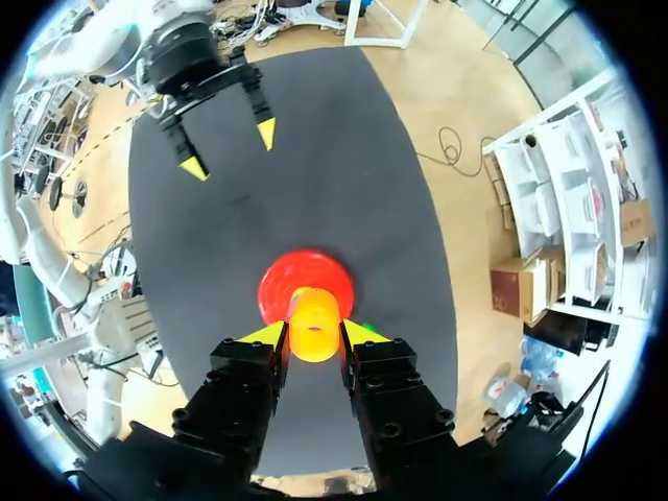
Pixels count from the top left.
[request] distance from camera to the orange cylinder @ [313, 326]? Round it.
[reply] The depth is 11 cm.
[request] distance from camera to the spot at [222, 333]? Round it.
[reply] The depth is 40 cm.
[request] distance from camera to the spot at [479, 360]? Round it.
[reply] The depth is 113 cm.
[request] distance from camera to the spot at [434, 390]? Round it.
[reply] The depth is 40 cm.
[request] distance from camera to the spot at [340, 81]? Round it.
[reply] The depth is 40 cm.
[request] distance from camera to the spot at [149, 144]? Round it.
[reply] The depth is 39 cm.
